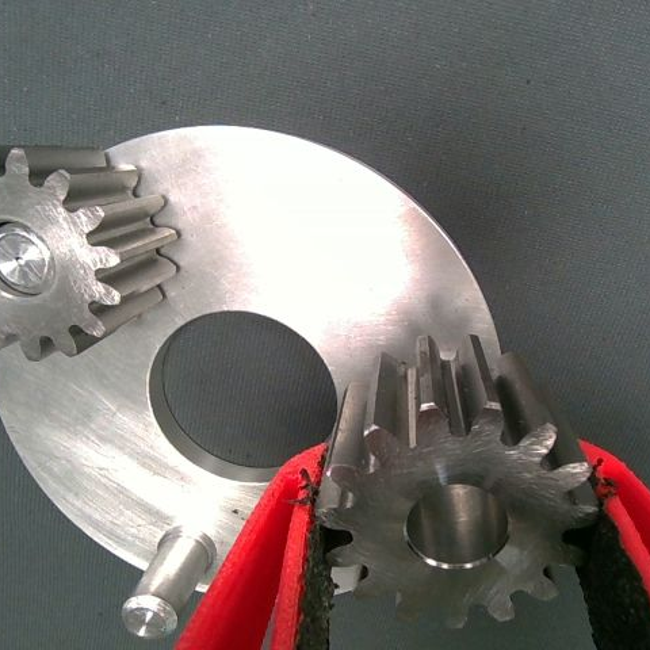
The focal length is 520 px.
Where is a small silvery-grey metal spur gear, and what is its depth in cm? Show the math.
Pixel: (64, 264)
Edge pixels: (69, 149), (69, 355)
Span in the image = 355 - 149 = 206 px
Actual span ≈ 4.2 cm
Depth = focal length · actual span / span in the image = 520 · 4.2 / 206 = 10.6 cm
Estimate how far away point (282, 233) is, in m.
0.122
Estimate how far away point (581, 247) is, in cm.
12.9
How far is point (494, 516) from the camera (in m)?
0.078
